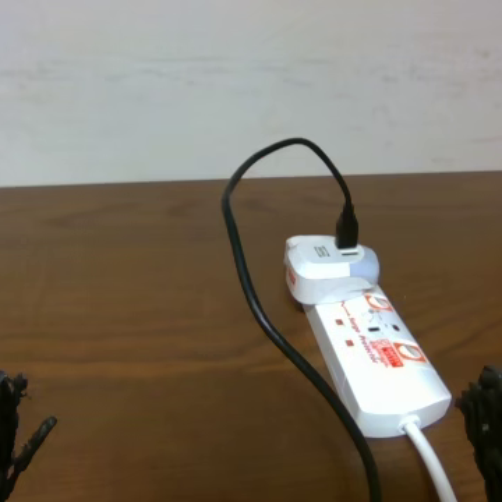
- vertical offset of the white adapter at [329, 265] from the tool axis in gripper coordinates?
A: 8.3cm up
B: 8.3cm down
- B
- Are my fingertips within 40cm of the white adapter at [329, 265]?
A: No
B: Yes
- B
